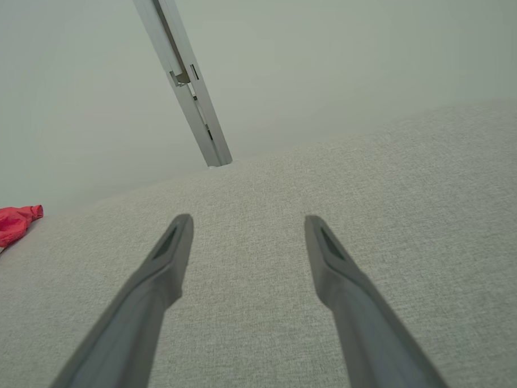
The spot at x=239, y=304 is 0.0cm above the table.
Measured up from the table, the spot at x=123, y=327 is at 14.5cm.
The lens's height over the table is 19.5cm.
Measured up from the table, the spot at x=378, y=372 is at 12.6cm.
